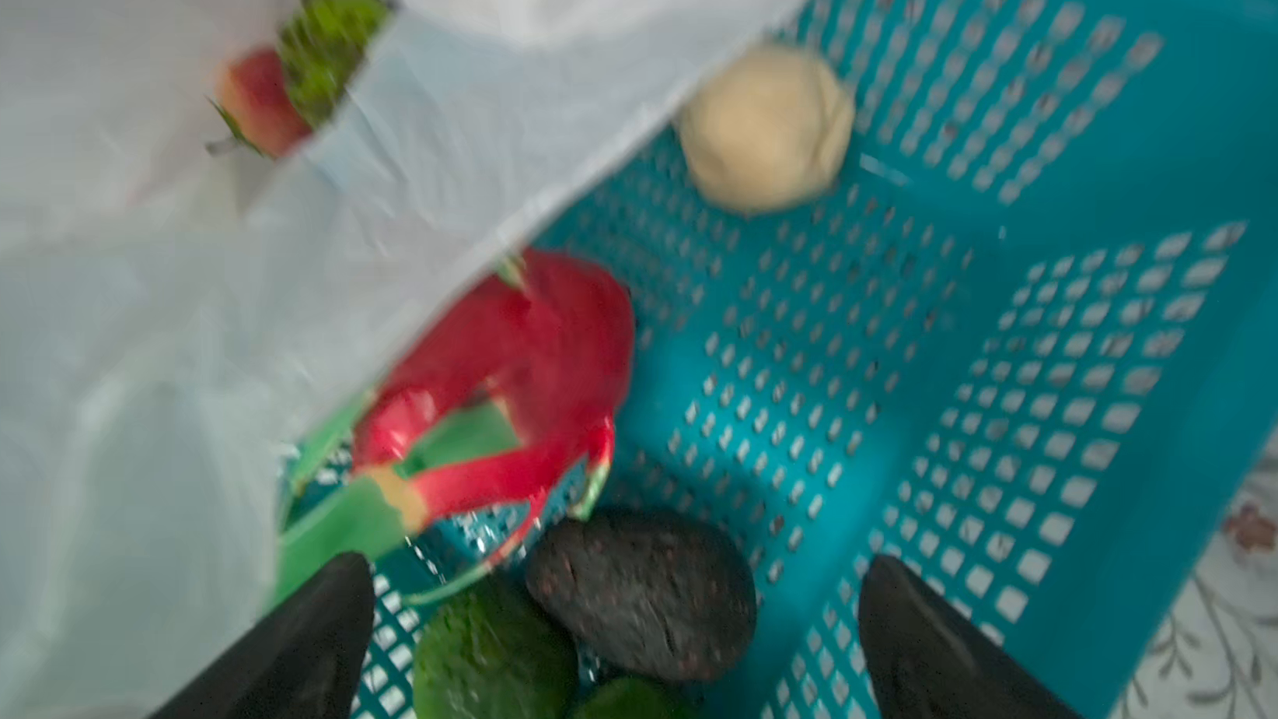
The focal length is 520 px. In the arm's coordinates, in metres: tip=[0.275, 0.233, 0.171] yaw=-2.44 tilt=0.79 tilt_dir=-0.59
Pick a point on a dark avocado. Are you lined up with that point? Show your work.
Dark avocado: pixel (644, 593)
Spot straight below the gripper: (693, 514)
Offset right in the picture ~ -0.017 m
Offset up in the picture ~ -0.023 m
Picture right, in the arm's axes = (cos(yaw), sin(yaw)) = (cos(-2.44), sin(-2.44)) = (-0.764, -0.645)
Picture up, in the arm's axes = (-sin(yaw), cos(yaw)) = (0.645, -0.764)
Move = offset right * picture right + offset up * picture up = -0.017 * (-0.764, -0.645) + (-0.023) * (0.645, -0.764) = (-0.002, 0.029) m
Target = tip + move = (0.275, 0.233) + (-0.002, 0.029) = (0.273, 0.262) m
Length of the move = sqrt((-0.002)**2 + 0.029**2) = 0.029 m
Lined up (within 0.02 m)? 0.029 >= 0.02, so no
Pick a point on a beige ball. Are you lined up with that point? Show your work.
Beige ball: pixel (765, 128)
Spot straight below the gripper: (693, 514)
Offset right in the picture ~ 0.038 m
Offset up in the picture ~ 0.133 m
Picture right, in the arm's axes = (cos(yaw), sin(yaw)) = (cos(-2.44), sin(-2.44)) = (-0.764, -0.645)
Picture up, in the arm's axes = (-sin(yaw), cos(yaw)) = (0.645, -0.764)
Move = offset right * picture right + offset up * picture up = 0.038 * (-0.764, -0.645) + 0.133 * (0.645, -0.764) = (0.057, -0.126) m
Target = tip + move = (0.275, 0.233) + (0.057, -0.126) = (0.332, 0.107) m
Length of the move = sqrt(0.057**2 + (-0.126)**2) = 0.138 m
Lined up (within 0.02 m)? 0.138 >= 0.02, so no
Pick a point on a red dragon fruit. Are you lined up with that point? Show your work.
Red dragon fruit: pixel (522, 367)
Spot straight below the gripper: (693, 514)
Offset right in the picture ~ -0.049 m
Offset up in the picture ~ 0.048 m
Picture right, in the arm's axes = (cos(yaw), sin(yaw)) = (cos(-2.44), sin(-2.44)) = (-0.764, -0.645)
Picture up, in the arm's axes = (-sin(yaw), cos(yaw)) = (0.645, -0.764)
Move = offset right * picture right + offset up * picture up = -0.049 * (-0.764, -0.645) + 0.048 * (0.645, -0.764) = (0.068, -0.005) m
Target = tip + move = (0.275, 0.233) + (0.068, -0.005) = (0.343, 0.228) m
Length of the move = sqrt(0.068**2 + (-0.005)**2) = 0.068 m
Lined up (within 0.02 m)? 0.068 >= 0.02, so no
